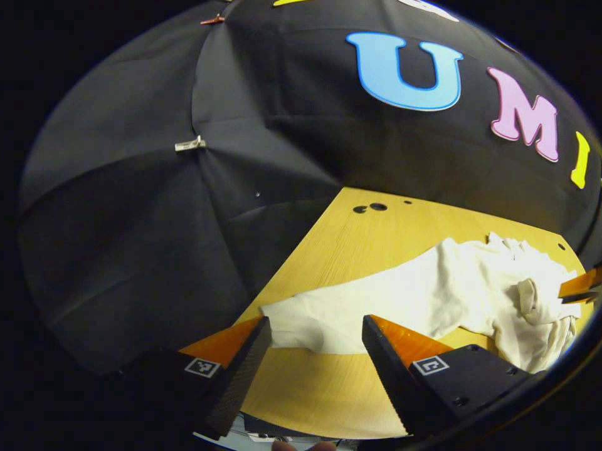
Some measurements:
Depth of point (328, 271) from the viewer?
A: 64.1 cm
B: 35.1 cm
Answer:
B: 35.1 cm
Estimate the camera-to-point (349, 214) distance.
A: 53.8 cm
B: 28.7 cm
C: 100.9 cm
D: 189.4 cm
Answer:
A: 53.8 cm
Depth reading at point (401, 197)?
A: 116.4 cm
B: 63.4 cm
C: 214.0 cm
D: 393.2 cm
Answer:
B: 63.4 cm
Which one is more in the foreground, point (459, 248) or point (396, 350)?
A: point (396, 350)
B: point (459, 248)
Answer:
A: point (396, 350)
